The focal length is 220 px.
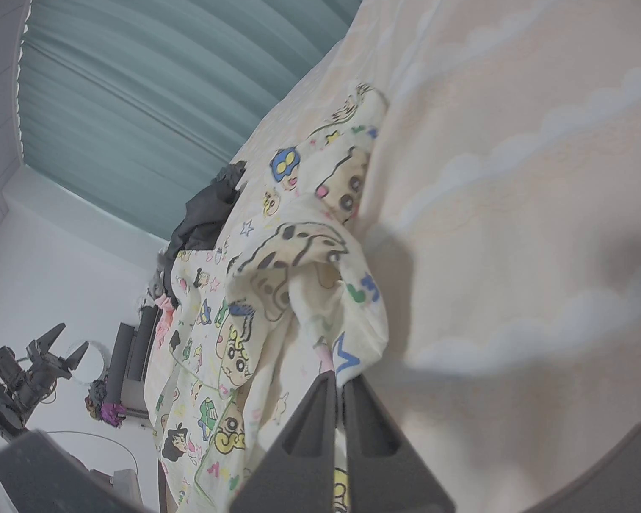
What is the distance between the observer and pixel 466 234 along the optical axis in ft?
0.256

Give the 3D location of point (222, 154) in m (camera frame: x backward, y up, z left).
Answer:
(-1.515, 0.772, 0.758)

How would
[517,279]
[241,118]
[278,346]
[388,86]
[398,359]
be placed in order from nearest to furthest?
[517,279], [398,359], [278,346], [388,86], [241,118]

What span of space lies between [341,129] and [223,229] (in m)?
0.380

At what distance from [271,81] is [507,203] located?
1.525 m

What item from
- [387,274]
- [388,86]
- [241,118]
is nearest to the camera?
[387,274]

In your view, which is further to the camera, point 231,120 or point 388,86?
point 231,120

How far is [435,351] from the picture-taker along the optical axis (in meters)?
0.070

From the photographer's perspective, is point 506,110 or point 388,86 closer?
point 506,110

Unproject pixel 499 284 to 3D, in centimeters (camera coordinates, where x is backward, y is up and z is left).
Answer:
(-6.2, -1.0, -6.2)

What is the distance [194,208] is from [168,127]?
4.645ft

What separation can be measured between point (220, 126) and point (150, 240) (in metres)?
1.809

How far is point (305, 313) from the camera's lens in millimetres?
98

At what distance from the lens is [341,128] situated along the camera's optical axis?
0.220 meters

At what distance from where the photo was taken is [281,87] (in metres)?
1.146

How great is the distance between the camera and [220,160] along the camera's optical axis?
157.9cm

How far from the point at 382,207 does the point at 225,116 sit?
1.643 meters

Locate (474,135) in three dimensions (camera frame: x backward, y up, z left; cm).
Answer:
(-8.8, 6.3, -7.8)

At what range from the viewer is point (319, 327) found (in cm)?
9.4

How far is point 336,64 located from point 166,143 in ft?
5.721

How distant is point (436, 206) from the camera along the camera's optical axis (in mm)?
94

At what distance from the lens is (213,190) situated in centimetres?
48.4

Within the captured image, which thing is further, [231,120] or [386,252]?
[231,120]
